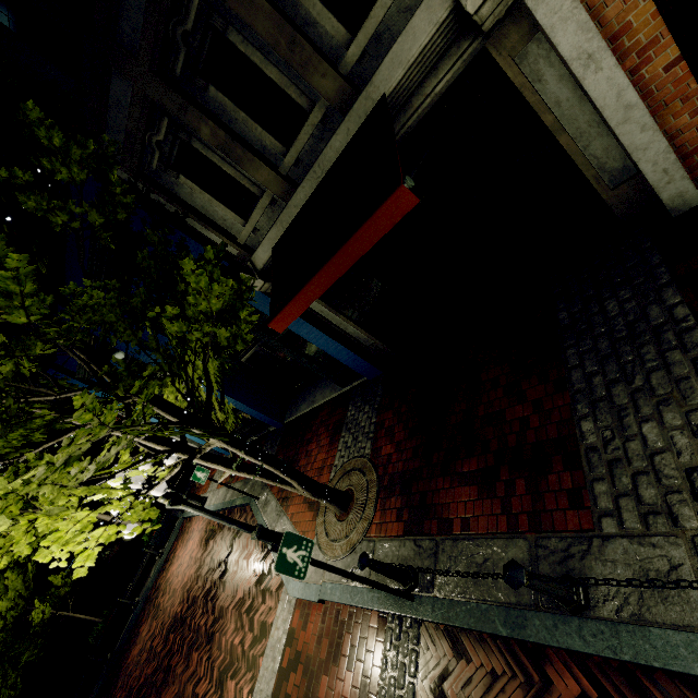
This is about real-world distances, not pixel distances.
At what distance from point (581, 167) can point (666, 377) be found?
2697 mm

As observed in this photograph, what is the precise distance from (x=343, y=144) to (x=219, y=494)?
12903 millimetres

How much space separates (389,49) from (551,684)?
633 cm

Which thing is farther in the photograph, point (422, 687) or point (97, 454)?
point (97, 454)

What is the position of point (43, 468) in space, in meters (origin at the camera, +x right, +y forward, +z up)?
(-2.28, 2.60, -0.89)

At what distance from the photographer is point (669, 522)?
284cm

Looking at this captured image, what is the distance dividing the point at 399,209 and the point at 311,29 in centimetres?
255

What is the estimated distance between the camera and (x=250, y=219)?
20.1ft

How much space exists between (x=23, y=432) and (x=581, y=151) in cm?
693

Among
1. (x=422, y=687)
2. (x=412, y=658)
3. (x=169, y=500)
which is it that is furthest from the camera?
(x=169, y=500)

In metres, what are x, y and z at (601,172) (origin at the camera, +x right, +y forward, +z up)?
(3.16, 4.37, 2.21)

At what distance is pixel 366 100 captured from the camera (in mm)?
4141

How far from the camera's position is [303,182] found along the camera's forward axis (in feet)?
16.9

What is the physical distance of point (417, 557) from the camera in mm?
4613

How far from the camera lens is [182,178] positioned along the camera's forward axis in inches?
231

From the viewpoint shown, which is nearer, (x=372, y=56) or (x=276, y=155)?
(x=372, y=56)

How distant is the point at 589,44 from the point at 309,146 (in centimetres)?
334

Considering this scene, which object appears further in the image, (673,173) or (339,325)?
(339,325)

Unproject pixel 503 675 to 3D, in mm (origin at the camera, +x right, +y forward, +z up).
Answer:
(1464, 3311, -3098)

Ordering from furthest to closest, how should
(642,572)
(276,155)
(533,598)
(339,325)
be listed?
(339,325)
(276,155)
(533,598)
(642,572)

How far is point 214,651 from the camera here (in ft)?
25.5

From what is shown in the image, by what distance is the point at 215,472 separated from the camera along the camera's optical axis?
15641 mm

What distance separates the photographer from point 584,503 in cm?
343
